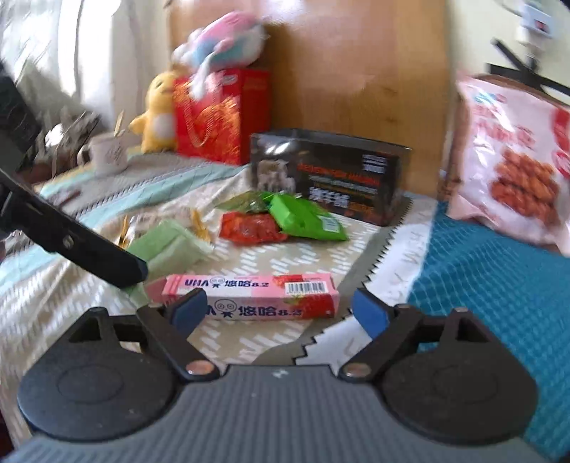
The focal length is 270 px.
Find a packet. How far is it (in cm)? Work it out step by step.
Position in the image: (298, 216)
Opposite edges: (269, 209), (344, 229)
Size in pixels = √((344 − 269)² + (229 − 209)²) = 78 px
True size ≈ 7.6 cm
Depth = focal length × true size ÷ size in pixels = 270 × 7.6 ÷ 78 = 26.3 cm
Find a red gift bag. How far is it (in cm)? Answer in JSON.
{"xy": [214, 127], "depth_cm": 50.6}
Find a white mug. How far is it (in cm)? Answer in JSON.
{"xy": [107, 153], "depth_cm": 46.1}
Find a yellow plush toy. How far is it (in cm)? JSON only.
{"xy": [155, 124], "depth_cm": 57.1}
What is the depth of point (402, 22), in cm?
30.2
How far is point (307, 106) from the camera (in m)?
0.487
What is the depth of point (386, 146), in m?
0.358
